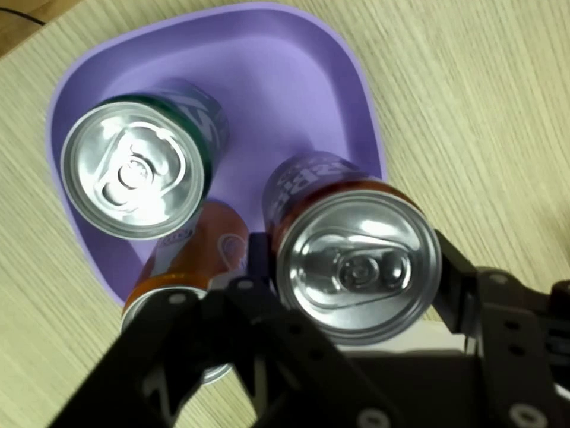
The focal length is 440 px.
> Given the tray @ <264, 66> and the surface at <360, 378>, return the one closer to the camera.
the surface at <360, 378>
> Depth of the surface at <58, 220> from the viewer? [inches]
approx. 11.0in
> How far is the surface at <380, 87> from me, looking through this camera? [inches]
approx. 10.5in
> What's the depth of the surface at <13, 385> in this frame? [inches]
approx. 12.4in
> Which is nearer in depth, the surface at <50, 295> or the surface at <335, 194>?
the surface at <335, 194>
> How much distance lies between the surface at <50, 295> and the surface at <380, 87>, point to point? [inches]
approx. 10.2in
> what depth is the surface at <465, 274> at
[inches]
approx. 5.2in
